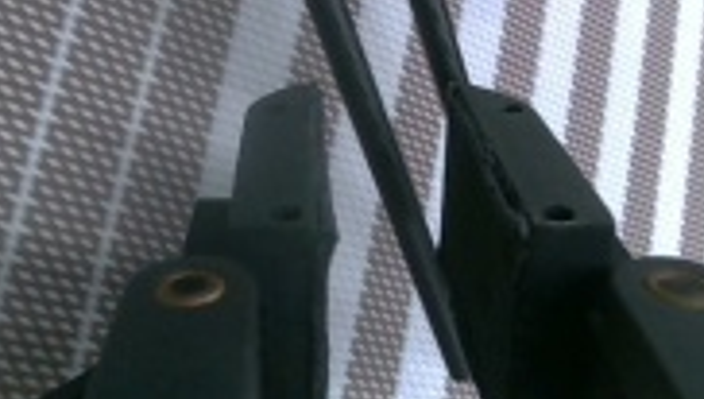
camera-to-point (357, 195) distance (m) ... 0.14
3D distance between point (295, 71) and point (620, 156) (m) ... 0.09
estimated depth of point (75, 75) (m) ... 0.11
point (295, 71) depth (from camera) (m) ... 0.13
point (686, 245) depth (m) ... 0.20
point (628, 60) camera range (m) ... 0.19
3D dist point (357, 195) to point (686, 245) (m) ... 0.10
